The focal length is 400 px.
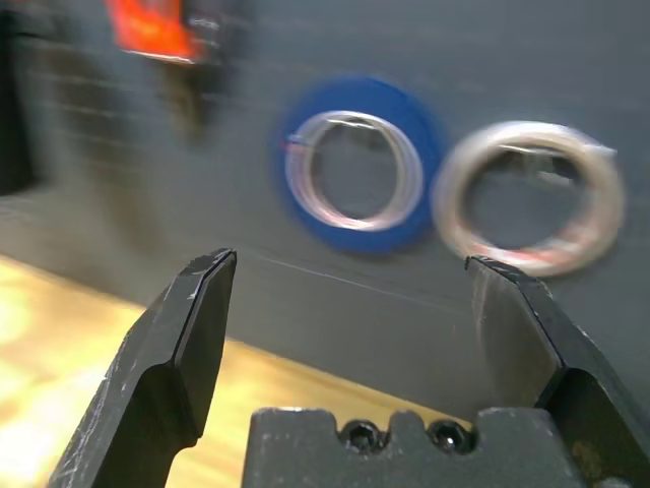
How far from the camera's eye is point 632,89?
0.628 feet

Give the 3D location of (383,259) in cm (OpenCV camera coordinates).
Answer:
(4.9, 1.1, 30.1)

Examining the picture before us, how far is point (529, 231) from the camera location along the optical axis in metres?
0.240

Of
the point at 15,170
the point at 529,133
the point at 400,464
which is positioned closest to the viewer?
the point at 400,464

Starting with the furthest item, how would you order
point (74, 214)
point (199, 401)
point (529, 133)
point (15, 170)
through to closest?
point (74, 214) → point (15, 170) → point (529, 133) → point (199, 401)

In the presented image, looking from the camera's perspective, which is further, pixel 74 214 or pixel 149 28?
pixel 74 214

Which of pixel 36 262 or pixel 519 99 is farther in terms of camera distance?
pixel 36 262

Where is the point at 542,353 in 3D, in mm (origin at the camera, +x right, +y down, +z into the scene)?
(47, 23, 84)

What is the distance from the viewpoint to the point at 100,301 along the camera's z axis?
0.497 metres

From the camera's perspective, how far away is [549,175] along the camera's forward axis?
21.8cm

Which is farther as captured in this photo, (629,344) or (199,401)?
(629,344)

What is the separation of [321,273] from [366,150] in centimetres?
11.8

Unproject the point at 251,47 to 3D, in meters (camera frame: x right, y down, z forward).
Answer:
(-0.043, -0.127, 0.257)

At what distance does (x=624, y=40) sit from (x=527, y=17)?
0.043 m

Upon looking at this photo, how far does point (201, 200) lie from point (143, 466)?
11.55 inches

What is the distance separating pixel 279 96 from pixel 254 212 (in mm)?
100

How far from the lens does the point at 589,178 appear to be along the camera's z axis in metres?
0.207

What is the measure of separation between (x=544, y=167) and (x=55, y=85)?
1.258 feet

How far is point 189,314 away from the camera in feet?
0.293

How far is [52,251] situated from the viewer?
49.7 cm

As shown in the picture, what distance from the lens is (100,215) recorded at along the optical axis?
417mm

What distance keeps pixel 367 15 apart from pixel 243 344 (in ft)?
1.091

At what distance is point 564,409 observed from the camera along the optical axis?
8.2cm
